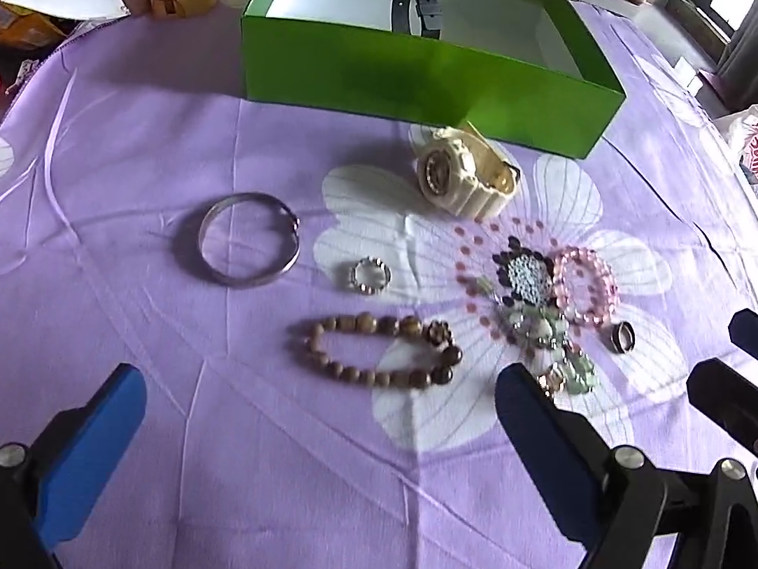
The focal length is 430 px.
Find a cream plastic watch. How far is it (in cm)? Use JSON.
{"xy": [464, 177], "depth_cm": 23.4}
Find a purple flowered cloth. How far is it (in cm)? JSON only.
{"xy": [293, 537], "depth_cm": 16.3}
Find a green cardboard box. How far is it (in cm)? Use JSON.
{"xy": [515, 63], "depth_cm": 24.1}
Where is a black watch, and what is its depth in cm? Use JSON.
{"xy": [429, 10], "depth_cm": 29.9}
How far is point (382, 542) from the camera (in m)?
0.163
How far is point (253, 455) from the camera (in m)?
0.184
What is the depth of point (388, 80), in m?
0.274
